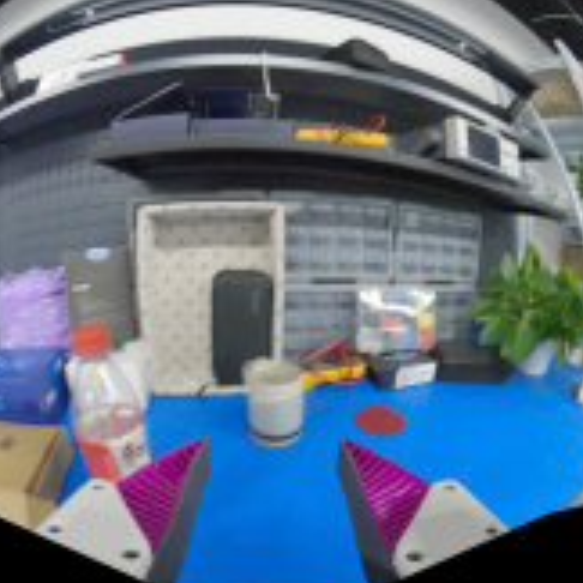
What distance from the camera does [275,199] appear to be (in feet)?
1.99

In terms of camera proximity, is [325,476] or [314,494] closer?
[314,494]

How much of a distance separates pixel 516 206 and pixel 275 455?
87.3 cm

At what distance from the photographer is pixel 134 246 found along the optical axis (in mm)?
554

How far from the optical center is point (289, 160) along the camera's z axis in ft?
1.87

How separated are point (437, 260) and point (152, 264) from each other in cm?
64.0

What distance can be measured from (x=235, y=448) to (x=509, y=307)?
26.04 inches

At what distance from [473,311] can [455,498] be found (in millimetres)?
705

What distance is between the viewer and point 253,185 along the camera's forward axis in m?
0.74

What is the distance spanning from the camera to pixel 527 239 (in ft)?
3.10

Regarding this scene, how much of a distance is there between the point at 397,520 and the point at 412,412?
0.50m

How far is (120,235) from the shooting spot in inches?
27.78

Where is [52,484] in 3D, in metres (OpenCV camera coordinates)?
(-0.288, 0.227, 0.237)

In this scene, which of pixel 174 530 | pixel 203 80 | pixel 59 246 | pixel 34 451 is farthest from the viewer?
pixel 59 246

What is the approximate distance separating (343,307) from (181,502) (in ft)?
2.05

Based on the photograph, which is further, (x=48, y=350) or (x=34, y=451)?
(x=48, y=350)

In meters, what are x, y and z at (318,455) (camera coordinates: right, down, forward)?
(0.041, 0.230, 0.401)

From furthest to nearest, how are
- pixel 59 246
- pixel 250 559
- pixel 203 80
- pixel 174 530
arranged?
pixel 59 246 > pixel 203 80 > pixel 250 559 > pixel 174 530

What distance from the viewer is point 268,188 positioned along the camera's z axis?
74.7 cm

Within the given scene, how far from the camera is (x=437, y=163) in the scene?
513mm

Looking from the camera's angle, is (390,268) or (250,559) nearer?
(250,559)

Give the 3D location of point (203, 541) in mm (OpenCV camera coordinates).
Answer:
(-88, 257, 238)

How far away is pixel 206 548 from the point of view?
9.02 inches
